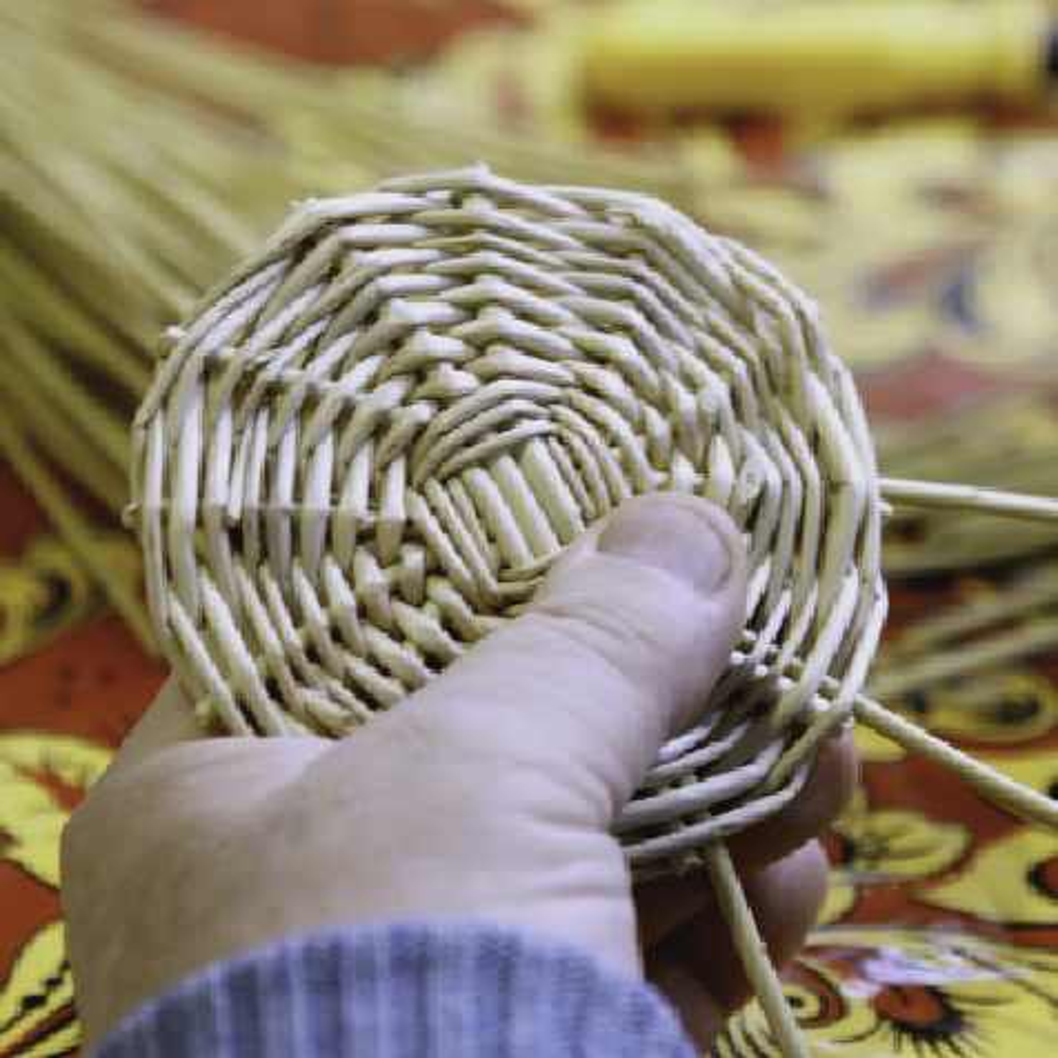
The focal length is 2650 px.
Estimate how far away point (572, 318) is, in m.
0.40
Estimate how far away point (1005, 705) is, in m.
0.51
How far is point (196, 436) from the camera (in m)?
0.39
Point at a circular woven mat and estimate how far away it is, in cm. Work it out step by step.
Position in the image: (492, 463)
Edge pixels: (138, 416), (879, 523)
Apparent size = sqrt((879 - 138)**2 + (523 - 416)**2) = 749 px
Physical size ~ 11.0 cm
Depth = focal length * physical size / apparent size = 2650 * 11.0 / 749 = 38.9 cm
